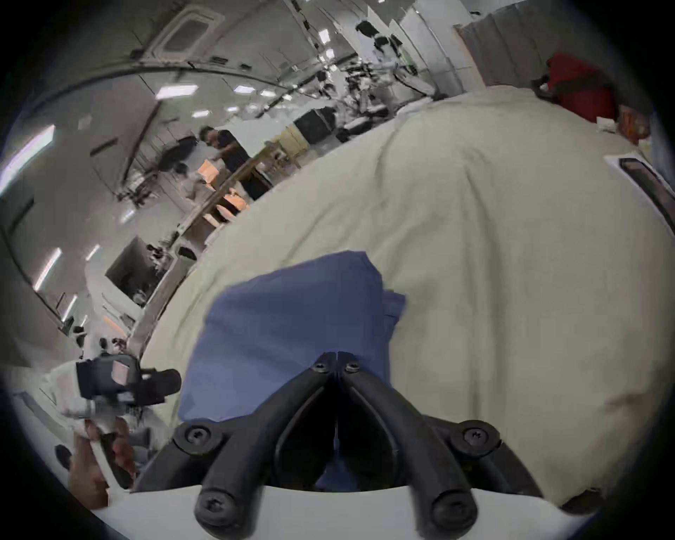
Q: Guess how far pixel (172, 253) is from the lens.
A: Looks like 2357 mm.
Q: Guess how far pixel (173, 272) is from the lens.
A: Looks like 1639 mm.
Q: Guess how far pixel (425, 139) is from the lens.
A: Looks like 346 mm.
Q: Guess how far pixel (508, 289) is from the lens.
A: Looks like 99 mm.
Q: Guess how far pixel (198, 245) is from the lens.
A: Looks like 2370 mm.
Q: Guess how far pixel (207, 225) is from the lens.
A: Looks like 2628 mm.
